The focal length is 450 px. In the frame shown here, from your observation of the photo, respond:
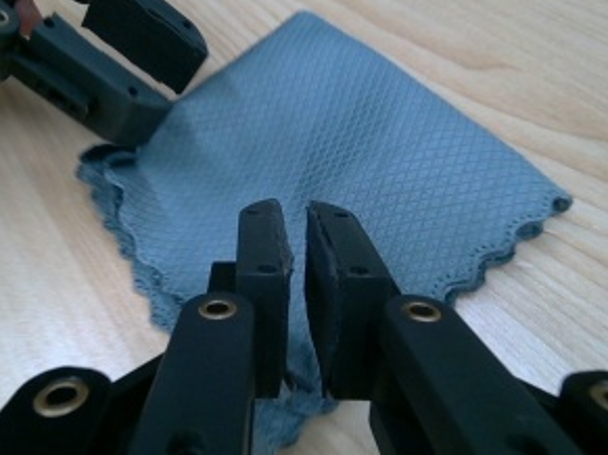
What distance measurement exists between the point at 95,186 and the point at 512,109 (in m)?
0.156

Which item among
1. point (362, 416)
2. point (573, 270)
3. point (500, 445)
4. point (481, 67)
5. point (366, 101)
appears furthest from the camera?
point (481, 67)

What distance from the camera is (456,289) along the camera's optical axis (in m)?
0.123

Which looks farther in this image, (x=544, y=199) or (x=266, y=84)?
(x=266, y=84)

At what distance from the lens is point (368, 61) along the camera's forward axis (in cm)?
17.0

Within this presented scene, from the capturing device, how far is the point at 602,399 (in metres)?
0.059

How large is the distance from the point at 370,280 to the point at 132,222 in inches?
4.01

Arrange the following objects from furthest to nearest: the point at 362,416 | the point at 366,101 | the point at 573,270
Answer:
the point at 366,101 → the point at 573,270 → the point at 362,416

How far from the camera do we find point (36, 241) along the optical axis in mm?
148

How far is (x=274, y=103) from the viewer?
6.56 inches

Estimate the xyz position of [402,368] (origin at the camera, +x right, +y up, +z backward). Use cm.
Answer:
(1.3, -1.9, -6.4)

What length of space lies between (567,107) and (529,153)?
2.8cm

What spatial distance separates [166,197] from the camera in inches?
6.16

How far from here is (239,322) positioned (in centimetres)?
6.6

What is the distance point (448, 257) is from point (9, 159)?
0.165 metres

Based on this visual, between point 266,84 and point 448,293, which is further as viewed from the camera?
point 266,84

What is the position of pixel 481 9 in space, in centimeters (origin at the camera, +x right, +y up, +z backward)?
(7.8, 9.6, -20.8)

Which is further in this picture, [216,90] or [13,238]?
[216,90]

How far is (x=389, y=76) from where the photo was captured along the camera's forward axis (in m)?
0.167

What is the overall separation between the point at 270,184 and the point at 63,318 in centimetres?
7.9

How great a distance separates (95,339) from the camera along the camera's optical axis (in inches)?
5.13

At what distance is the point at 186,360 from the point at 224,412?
0.010 metres

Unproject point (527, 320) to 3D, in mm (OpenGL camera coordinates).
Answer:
(61, -26, -132)
